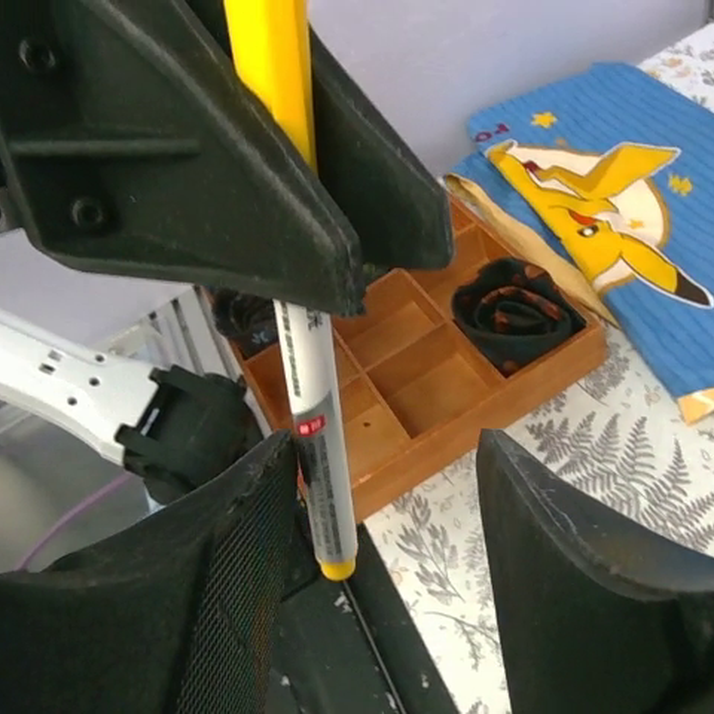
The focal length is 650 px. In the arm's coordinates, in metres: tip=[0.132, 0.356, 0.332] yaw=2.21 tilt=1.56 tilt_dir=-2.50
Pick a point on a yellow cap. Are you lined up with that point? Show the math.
Yellow cap: at (336, 571)
Spot straight below the gripper: (389, 443)
Offset right in the image: about -0.021 m
Offset up in the image: about -0.019 m
Image right, in the arm's axes = (cos(yaw), sin(yaw)) = (cos(2.21), sin(2.21)) = (-0.597, 0.803)
Image up, in the arm's axes = (-sin(yaw), cos(yaw)) = (-0.803, -0.597)
Move = offset right * image right + offset up * image up = -0.021 * (-0.597, 0.803) + (-0.019) * (-0.803, -0.597) = (0.028, -0.006) m
Goal = tip + move = (0.132, 0.356) + (0.028, -0.006) = (0.160, 0.350) m
Length of the move = sqrt(0.028^2 + (-0.006)^2) = 0.029 m
Lined up (within 0.02 m)? 0.029 >= 0.02, so no
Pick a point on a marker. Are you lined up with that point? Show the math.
Marker: at (262, 55)
Spot straight below the gripper: (389, 443)
Offset right in the image: about 0.009 m, ignoring height (the point only appears left of the landing spot because of the viewpoint)
Offset up in the image: about 0.012 m
Image right, in the arm's axes = (cos(yaw), sin(yaw)) = (cos(2.21), sin(2.21)) = (-0.597, 0.803)
Image up, in the arm's axes = (-sin(yaw), cos(yaw)) = (-0.803, -0.597)
Move = offset right * image right + offset up * image up = 0.009 * (-0.597, 0.803) + 0.012 * (-0.803, -0.597) = (-0.015, 0.000) m
Goal = tip + move = (0.132, 0.356) + (-0.015, 0.000) = (0.117, 0.356) m
Length of the move = sqrt((-0.015)^2 + 0.000^2) = 0.015 m
Lined up (within 0.02 m)? 0.015 < 0.02, so yes
